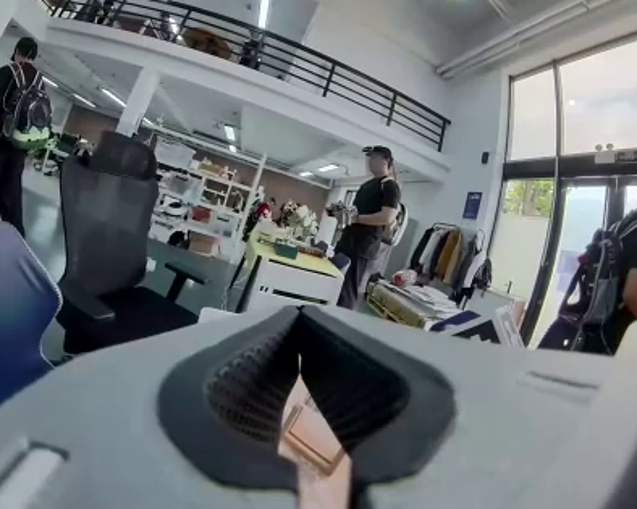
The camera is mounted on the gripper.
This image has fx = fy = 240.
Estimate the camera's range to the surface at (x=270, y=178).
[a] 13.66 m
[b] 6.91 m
[b]
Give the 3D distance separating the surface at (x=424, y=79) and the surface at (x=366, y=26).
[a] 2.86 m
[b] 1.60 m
[b]
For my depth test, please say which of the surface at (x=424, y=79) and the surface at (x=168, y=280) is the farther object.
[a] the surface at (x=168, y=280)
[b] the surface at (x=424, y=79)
[b]
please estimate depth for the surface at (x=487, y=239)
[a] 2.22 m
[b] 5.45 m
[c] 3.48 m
[c]
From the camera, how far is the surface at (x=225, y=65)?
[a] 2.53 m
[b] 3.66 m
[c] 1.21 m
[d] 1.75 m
[a]
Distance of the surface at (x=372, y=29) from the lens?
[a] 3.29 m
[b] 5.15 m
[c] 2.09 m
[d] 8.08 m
[a]
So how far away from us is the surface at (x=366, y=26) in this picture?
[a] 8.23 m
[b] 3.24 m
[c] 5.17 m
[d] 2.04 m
[b]
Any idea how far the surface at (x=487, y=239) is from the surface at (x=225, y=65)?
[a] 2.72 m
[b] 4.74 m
[b]
